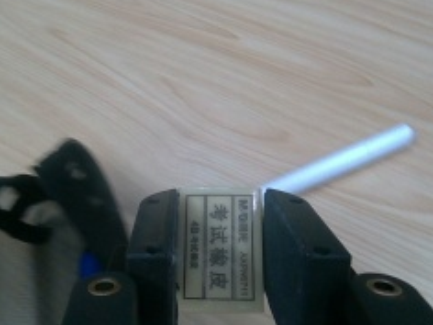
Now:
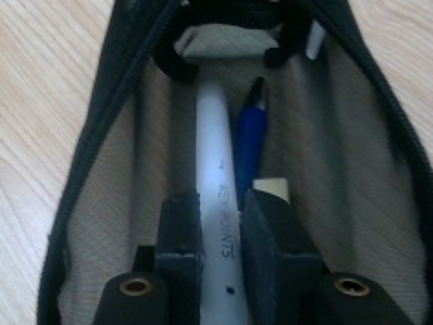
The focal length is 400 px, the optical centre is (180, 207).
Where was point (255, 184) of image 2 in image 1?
hidden
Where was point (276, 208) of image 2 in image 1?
on the gripper
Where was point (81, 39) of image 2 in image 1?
out of view
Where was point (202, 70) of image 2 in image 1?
[56, 230]
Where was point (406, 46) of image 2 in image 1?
[197, 181]
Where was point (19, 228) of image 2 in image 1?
out of view
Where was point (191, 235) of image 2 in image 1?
on the gripper
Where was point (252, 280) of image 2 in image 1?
on the gripper
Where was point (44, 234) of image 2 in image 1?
out of view
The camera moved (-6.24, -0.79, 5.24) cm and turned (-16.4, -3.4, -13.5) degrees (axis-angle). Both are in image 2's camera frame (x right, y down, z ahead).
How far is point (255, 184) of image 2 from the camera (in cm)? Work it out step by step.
Match in image 1: hidden, so can't triangulate
Depth ≈ 15.9 cm
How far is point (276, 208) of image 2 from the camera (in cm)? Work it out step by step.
Match in image 1: it moves with the camera, so can't triangulate
Depth ≈ 9.1 cm
